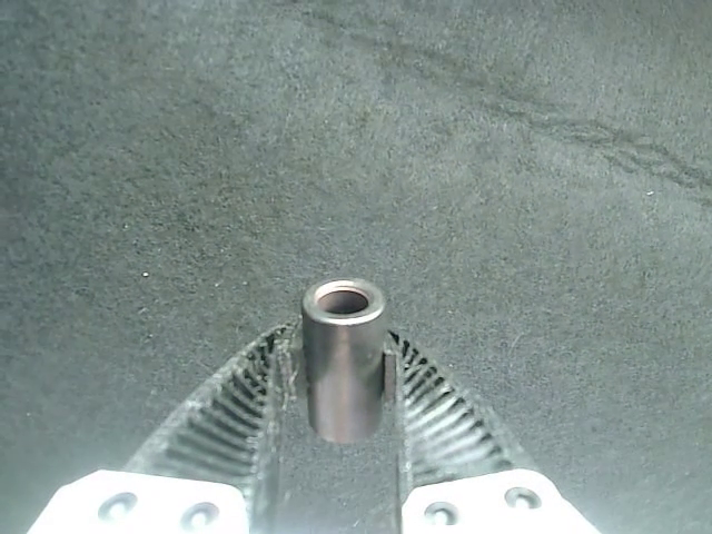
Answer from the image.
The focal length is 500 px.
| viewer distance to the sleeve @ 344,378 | 115mm. |
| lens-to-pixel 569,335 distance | 206mm. |
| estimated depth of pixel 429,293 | 190mm. |
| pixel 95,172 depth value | 160mm. |
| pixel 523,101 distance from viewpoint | 205mm. |
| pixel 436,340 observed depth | 190mm. |
